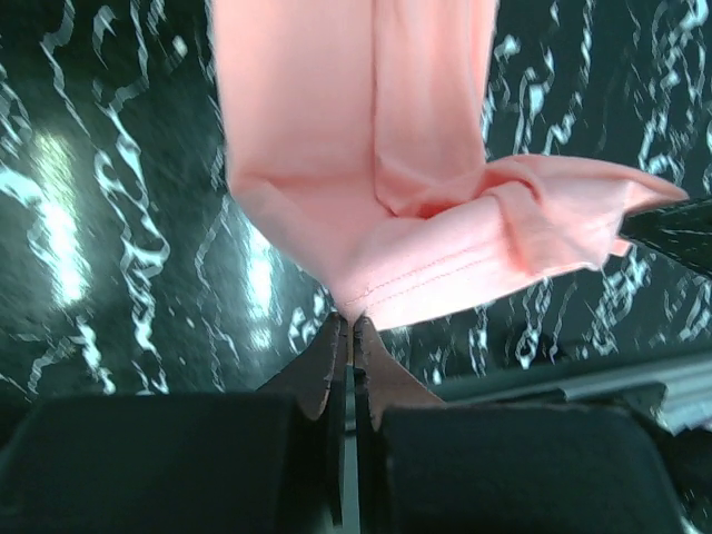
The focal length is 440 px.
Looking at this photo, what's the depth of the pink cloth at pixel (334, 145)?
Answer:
29.8 cm
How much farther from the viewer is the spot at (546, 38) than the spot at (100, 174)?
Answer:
8.1 cm
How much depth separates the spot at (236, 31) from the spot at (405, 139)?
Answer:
5.8 cm
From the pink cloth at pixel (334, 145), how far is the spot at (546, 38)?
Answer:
19.5 cm
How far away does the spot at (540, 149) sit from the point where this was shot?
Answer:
36.7 cm
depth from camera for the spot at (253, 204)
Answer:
27.0 cm
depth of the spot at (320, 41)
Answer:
27.3 cm
